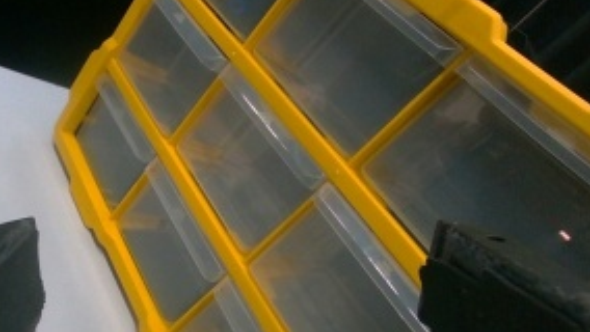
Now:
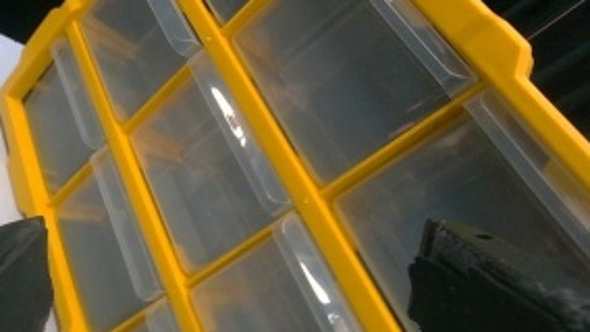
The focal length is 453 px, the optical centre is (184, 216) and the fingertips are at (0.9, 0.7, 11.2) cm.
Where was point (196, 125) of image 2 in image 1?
[228, 133]
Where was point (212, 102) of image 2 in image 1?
[245, 105]
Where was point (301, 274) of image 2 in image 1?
[345, 233]
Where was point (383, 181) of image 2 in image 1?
[400, 148]
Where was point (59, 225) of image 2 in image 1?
[122, 234]
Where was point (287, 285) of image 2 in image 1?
[335, 246]
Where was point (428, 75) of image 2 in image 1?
[423, 53]
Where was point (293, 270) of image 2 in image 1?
[338, 231]
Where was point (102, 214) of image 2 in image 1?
[159, 220]
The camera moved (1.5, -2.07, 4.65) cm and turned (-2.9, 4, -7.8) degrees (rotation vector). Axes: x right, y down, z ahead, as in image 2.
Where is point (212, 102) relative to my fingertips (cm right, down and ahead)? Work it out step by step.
In image 1: (245, 105)
Lens distortion: small
With the camera's turn undone = (245, 105) rotated by (2.9, -4, 7.8) degrees = (230, 89)
Disparity in x = 230 - 212 = 18 px
Pixels from centre = 230 - 184 = 46 px
Depth = (focal length * move right - pixels from centre * move ahead) / disparity = (453 * 1.5 - 46 * 4.65) / 18 = (679.5 - 213.9) / 18 = 465.6 / 18 = 25.9 cm
Right of the camera = (x - centre x) * depth / focal length = (212 - 184) * 25.9 / 453 = 1.6 cm
Down from the camera = (y - centre y) * depth / focal length = (102 - 216) * 25.9 / 453 = -6.5 cm
From the fingertips = (right, down, depth) - fingertips = (1.6, -6.5, 25.9) - (0.9, 0.7, 11.2) = (0.7, -7.2, 14.7) cm
Would closing now pinch that exact spot? no
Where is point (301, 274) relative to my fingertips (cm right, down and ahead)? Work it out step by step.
In image 1: (345, 233)
Lens distortion: small
With the camera's turn undone = (345, 233) rotated by (2.9, -4, 7.8) degrees = (308, 229)
Disparity in y = 229 - 274 = -45 px
Pixels from centre = 229 - 216 = 13 px
Depth = (focal length * move down - pixels from centre * move ahead) / disparity = (453 * (-2.07) - 13 * 4.65) / (-45) = (-937.71 - 60.45) / (-45) = -998.16 / (-45) = 22.2 cm
Right of the camera = (x - centre x) * depth / focal length = (301 - 184) * 22.2 / 453 = 5.7 cm
Down from the camera = (y - centre y) * depth / focal length = (274 - 216) * 22.2 / 453 = 2.8 cm
From the fingertips = (right, down, depth) - fingertips = (5.7, 2.8, 22.2) - (0.9, 0.7, 11.2) = (4.8, 2.1, 11.0) cm
Would closing now pinch that exact spot? no
